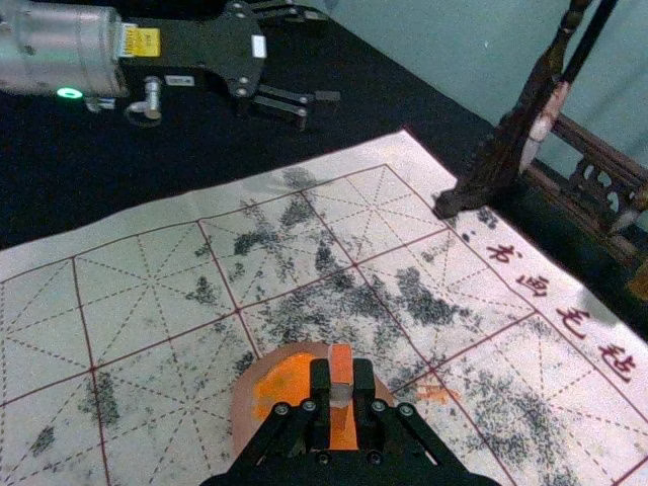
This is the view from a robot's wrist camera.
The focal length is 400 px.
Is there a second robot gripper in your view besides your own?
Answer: Yes, at the upper left.
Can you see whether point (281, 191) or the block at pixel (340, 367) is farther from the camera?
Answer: point (281, 191)
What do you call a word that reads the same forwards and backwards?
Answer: It's called a palindrome.
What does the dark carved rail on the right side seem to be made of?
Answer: It looks like it's made of wood.
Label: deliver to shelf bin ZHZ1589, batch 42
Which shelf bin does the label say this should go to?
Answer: It should go to shelf bin ZHZ1589.
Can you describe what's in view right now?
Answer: My gripper is over a round object with an orange surface on an ink-stained calligraphy mat, with another robot arm at the upper left and a dark stand holding brushes at the upper right.
